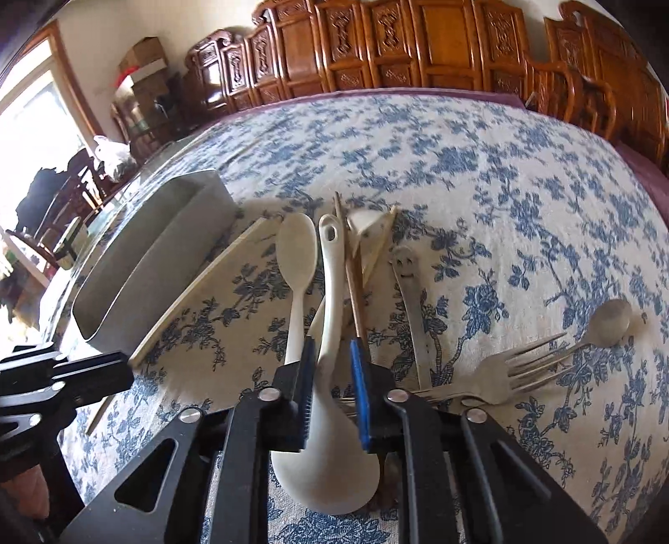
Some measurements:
**Okay, the brown chopstick at (353, 288) versus the flat cream spoon at (297, 268): which one's closer to the camera?**
brown chopstick

**Can you tell me which is farther away, the fork at (501, 372) or the point at (356, 470)?**
fork at (501, 372)

**Is it the case that the white ladle-shaped spoon at (331, 422) is closer to the camera than the point at (300, 196)? (yes/no)**
Yes.

**I'd like the distance from the camera to the point at (283, 120). Measure in millimetres. A rough figure will do.**
444

**What's the extra depth of the point at (191, 142) beyond the point at (444, 400)? Measure in millimetres. A rough figure will do.**
491

